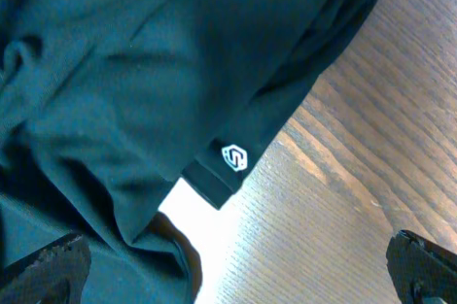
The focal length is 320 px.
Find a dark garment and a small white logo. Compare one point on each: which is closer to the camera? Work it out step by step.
Dark garment: pixel (115, 67), depth ≈ 18.0 cm
Small white logo: pixel (235, 155), depth ≈ 20.5 cm
Compare the depths: 18.0 < 20.5
Closer: dark garment
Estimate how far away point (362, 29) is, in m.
0.205
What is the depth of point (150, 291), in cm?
21.1
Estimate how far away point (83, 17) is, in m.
0.169
